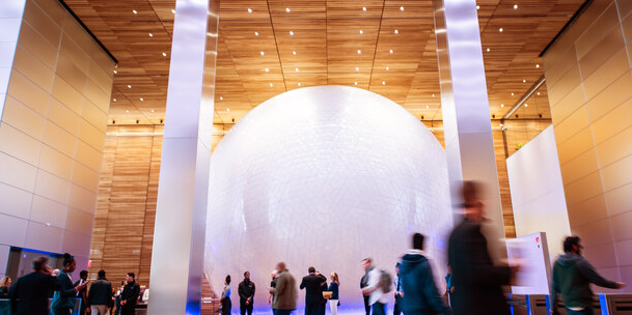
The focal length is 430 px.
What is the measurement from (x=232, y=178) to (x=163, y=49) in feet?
24.4

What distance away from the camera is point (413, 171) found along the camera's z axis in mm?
8485

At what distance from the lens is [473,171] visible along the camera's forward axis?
5903 millimetres

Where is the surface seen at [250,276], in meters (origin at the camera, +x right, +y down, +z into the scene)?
(-1.25, 2.27, 8.25)

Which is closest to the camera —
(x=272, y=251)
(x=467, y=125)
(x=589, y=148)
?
(x=467, y=125)

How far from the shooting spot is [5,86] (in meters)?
9.66

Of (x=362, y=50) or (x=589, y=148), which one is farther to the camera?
(x=362, y=50)

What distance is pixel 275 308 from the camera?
6.76 m

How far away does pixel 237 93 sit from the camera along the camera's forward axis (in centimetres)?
1747

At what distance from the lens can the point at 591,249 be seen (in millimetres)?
11931

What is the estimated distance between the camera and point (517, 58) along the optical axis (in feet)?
49.0

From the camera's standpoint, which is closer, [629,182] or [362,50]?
[629,182]

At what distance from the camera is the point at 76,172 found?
41.1ft

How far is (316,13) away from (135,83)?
27.3 feet

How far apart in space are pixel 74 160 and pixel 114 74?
471 centimetres

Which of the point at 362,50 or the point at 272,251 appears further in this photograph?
the point at 362,50

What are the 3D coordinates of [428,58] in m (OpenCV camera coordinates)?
(3.88, -3.43, 14.93)

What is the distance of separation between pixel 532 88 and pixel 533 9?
5.59m

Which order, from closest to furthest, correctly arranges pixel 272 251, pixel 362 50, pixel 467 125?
pixel 467 125 < pixel 272 251 < pixel 362 50

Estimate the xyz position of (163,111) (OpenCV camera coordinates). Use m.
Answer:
(-6.78, -2.05, 19.34)

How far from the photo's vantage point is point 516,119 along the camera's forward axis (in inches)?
750

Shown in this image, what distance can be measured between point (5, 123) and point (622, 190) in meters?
14.4

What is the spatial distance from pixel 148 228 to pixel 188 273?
1512cm
